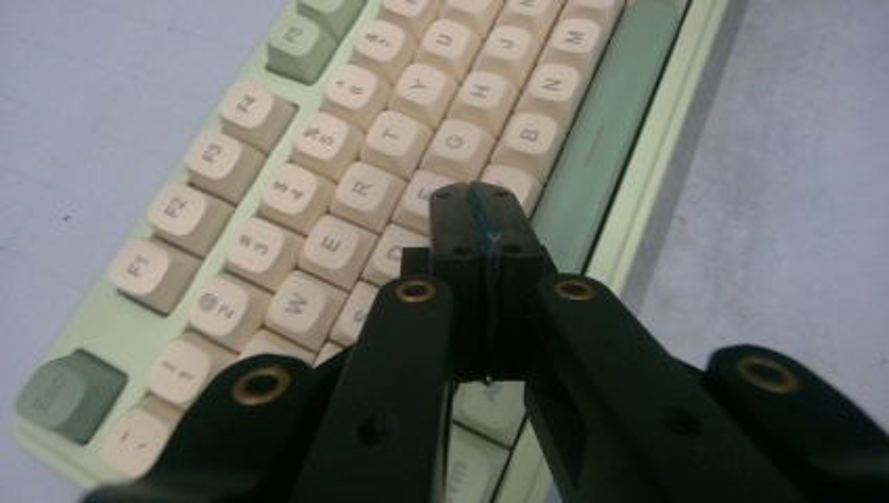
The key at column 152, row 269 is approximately 0.8 in in width.
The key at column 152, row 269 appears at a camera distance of 4.9 in.
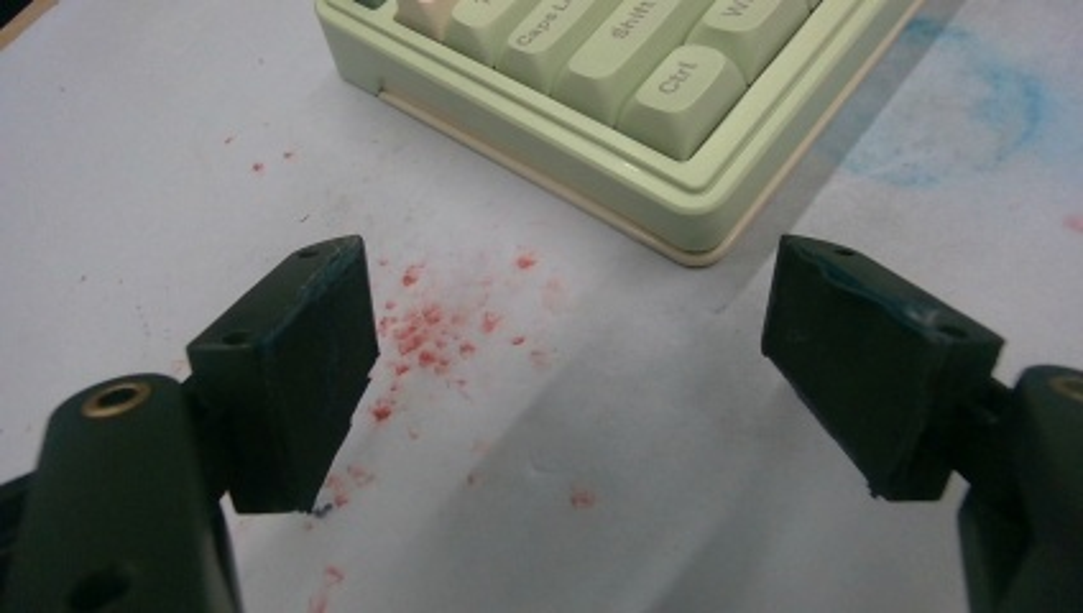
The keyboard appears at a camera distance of 4.4 in.
